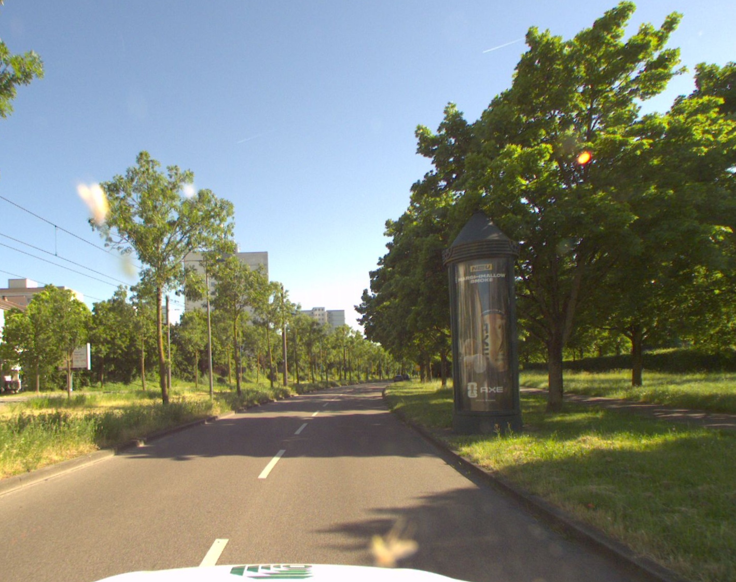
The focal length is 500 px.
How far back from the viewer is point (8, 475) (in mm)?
5994

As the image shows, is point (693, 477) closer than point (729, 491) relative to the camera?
No

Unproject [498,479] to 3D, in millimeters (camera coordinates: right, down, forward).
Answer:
(1692, 2507, 6954)

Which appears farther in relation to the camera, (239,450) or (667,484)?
(239,450)

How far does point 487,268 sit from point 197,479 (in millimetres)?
8128

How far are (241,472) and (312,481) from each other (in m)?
1.31

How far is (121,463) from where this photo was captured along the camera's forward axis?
311 inches

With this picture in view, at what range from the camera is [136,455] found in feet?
29.2

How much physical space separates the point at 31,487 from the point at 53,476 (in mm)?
839

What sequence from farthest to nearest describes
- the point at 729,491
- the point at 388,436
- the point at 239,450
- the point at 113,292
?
the point at 113,292, the point at 388,436, the point at 239,450, the point at 729,491

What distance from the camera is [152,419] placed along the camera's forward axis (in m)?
11.9

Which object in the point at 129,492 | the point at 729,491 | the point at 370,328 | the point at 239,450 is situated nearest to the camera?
the point at 729,491

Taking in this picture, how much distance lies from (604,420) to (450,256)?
509cm

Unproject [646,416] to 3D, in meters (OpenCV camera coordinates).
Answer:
(6.83, 3.24, 14.11)

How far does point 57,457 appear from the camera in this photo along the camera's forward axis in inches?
285

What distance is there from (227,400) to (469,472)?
1487cm

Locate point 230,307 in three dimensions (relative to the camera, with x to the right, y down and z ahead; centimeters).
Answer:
(-760, 79, 2684)

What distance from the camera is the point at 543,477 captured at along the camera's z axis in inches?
260

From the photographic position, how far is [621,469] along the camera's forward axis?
678 cm

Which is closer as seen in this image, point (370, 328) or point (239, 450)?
point (239, 450)

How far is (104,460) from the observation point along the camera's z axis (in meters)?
8.27

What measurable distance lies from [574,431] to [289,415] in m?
10.9

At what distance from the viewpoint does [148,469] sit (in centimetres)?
743
